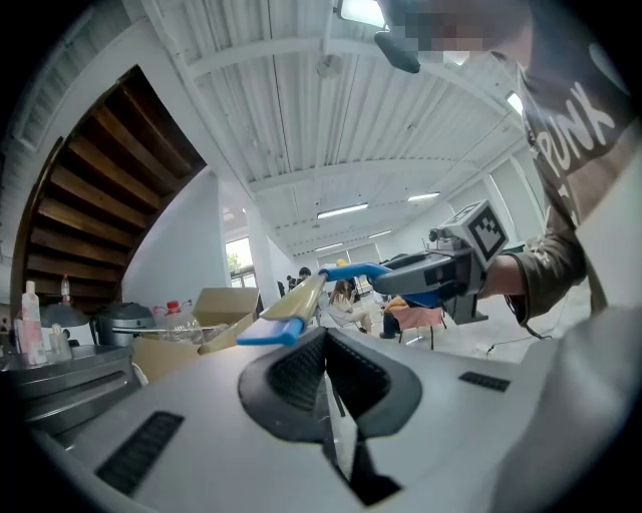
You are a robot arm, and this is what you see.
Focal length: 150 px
<question>Hey, which is nearer the camera, the spot at (237, 167) or the spot at (334, 172)?</question>
<answer>the spot at (237, 167)</answer>
<question>Who's farther from the camera here, the spot at (437, 208) or the spot at (250, 139)?</question>
<answer>the spot at (437, 208)</answer>
<question>how much further back is the spot at (352, 244) compared to the spot at (217, 209)
(Unit: metres)</question>
<answer>about 3.37m</answer>
<question>The spot at (220, 215) — depth? (Unit: metres)</question>
<answer>about 1.40m</answer>
<question>Estimate the true distance between the spot at (217, 209) and the spot at (437, 208). (Unit: metres)</question>
<answer>about 5.84m</answer>
<question>Not the pixel distance, the real one: how far is the spot at (220, 215) from the spot at (334, 172)? (Unit: metres)</question>
<answer>about 1.79m</answer>
